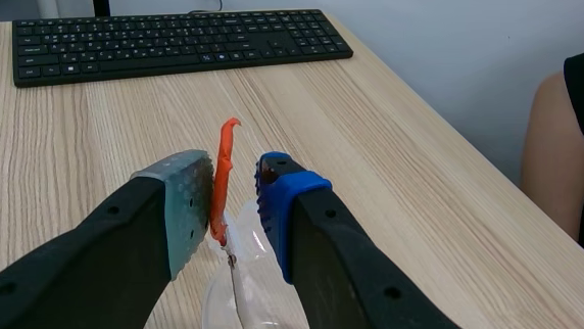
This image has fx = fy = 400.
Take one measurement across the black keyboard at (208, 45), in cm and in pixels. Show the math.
Real size ≈ 40.9 cm
Opposite edges: (13, 54), (343, 39)
Size in pixels = √((343 - 13)² + (54 - 39)²) = 330 px
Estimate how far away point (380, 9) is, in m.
0.634
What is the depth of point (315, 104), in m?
0.469
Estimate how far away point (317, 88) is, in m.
0.494
